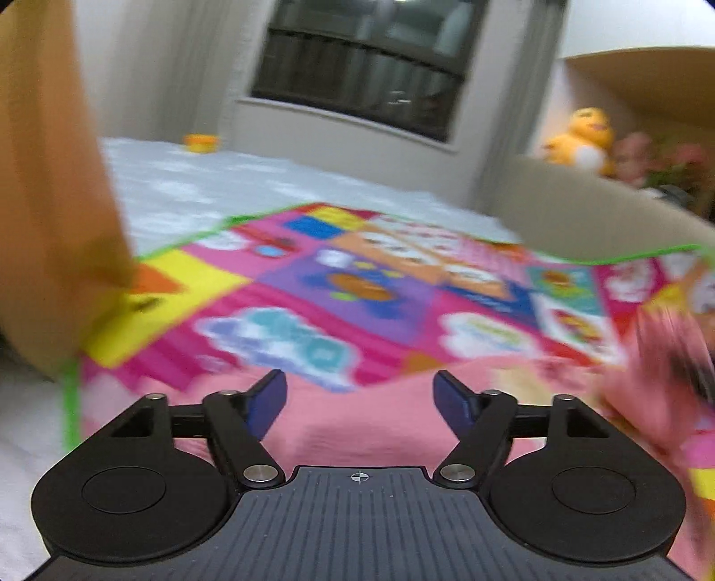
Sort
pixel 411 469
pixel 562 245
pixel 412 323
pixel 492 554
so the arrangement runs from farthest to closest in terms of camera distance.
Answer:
pixel 562 245
pixel 412 323
pixel 411 469
pixel 492 554

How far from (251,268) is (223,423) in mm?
333

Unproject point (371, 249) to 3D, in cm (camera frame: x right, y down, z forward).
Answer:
(1.9, -7.9, 55.8)

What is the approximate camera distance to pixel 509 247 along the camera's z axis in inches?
34.18

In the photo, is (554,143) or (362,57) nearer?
(554,143)

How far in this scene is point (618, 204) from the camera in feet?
2.154

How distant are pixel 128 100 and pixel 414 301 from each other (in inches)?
74.83

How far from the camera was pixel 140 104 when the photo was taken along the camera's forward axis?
4.509 feet

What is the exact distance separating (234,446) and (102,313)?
0.798ft

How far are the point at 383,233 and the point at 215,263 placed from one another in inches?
14.28

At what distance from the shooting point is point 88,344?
0.206m

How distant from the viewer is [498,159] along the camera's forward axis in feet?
5.900

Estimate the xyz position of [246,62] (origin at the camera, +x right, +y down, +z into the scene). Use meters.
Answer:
(-0.726, -1.485, 1.654)

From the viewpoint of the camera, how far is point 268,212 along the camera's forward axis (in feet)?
1.971

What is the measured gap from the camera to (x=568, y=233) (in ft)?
2.763

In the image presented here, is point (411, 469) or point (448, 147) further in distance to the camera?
point (448, 147)

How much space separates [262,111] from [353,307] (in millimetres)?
1981

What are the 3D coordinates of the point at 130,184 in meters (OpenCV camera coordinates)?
(-0.514, -0.249, 0.590)

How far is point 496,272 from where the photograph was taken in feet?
2.094

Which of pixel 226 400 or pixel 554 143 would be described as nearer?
pixel 226 400

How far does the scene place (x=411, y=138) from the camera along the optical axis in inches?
76.29

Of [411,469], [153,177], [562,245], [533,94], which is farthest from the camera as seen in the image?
[533,94]

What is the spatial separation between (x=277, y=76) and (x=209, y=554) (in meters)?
2.394
